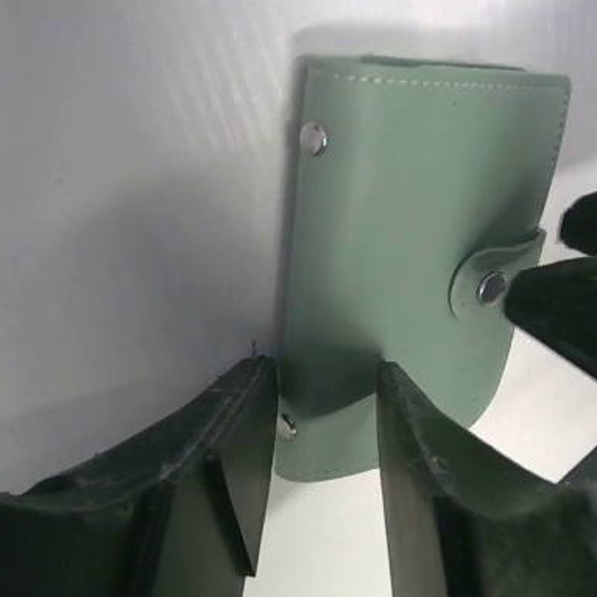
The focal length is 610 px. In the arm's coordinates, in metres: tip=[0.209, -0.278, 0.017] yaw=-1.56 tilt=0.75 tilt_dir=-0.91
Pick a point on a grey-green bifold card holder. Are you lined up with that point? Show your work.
Grey-green bifold card holder: pixel (429, 158)
Going straight down, the gripper lands at: (321, 366)
Error right in the image ≈ 0.023 m
Error up in the image ≈ 0.049 m
Image right, in the arm's axes = (cos(yaw), sin(yaw)) = (cos(-1.56), sin(-1.56)) = (0.011, -1.000)
Image up, in the arm's axes = (-sin(yaw), cos(yaw)) = (1.000, 0.011)
Move = error right × image right + error up × image up = 0.023 × (0.011, -1.000) + 0.049 × (1.000, 0.011) = (0.049, -0.022) m
Target = tip + move = (0.209, -0.278) + (0.049, -0.022) = (0.258, -0.300) m
Length of the move = √(0.049² + (-0.022)²) = 0.054 m
Lined up (within 0.02 m)? 0.054 ≥ 0.02, so no
